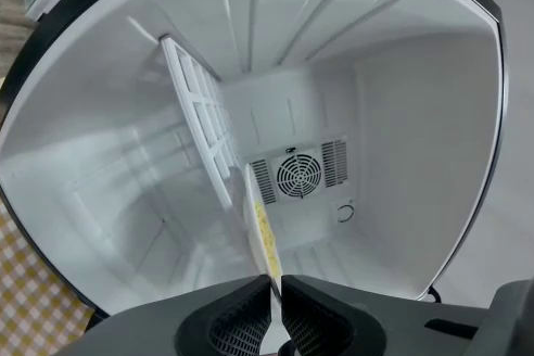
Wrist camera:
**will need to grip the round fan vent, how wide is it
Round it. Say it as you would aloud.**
Eight centimetres.

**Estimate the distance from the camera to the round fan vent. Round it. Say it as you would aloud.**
Twenty-eight centimetres.

